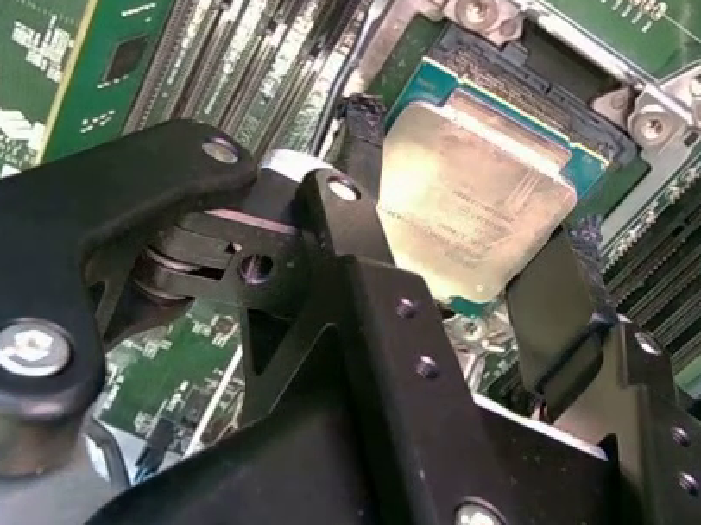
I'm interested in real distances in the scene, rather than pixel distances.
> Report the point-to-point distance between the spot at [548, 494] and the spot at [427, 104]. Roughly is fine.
about 3 in
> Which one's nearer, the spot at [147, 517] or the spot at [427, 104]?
the spot at [147, 517]
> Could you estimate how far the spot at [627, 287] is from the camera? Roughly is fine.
about 7 in
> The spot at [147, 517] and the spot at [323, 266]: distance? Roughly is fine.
about 2 in
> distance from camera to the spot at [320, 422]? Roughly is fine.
about 3 in
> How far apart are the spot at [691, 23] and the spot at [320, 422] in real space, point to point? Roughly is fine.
about 5 in
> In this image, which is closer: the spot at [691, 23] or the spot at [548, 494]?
the spot at [548, 494]
